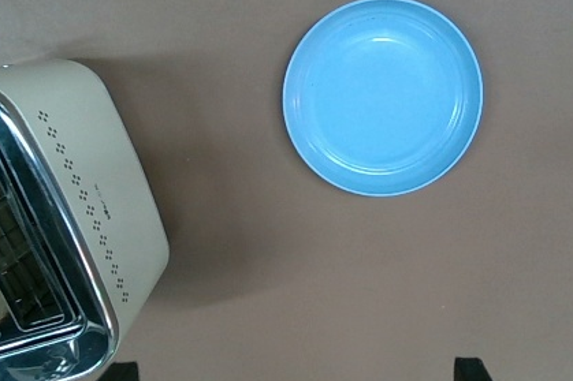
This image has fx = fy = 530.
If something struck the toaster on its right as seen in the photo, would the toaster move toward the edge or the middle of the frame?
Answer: the edge
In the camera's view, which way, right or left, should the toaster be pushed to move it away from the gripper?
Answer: left
